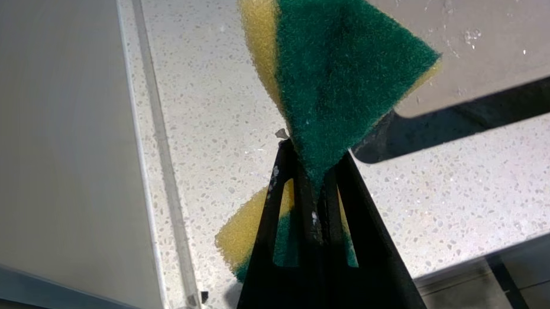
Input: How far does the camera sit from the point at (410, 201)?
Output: 12.5 inches
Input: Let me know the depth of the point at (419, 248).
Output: 11.8 inches
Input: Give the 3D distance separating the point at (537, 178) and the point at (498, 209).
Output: 1.9 inches
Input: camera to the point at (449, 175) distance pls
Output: 12.9 inches
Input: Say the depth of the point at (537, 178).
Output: 12.7 inches
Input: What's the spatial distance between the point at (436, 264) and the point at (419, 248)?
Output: 0.7 inches
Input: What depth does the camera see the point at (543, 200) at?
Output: 12.3 inches
